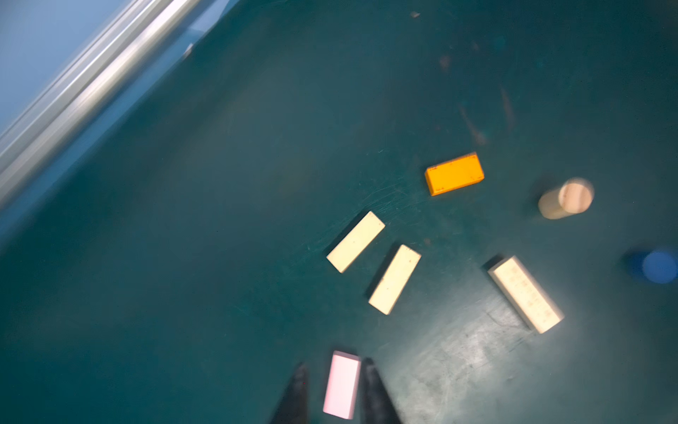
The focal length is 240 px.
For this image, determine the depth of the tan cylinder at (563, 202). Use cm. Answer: 24.8
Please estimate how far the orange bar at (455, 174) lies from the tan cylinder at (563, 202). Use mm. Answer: 108
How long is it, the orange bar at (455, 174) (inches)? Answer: 2.5
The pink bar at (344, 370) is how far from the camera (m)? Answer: 0.266
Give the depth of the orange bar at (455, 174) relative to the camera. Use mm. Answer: 277
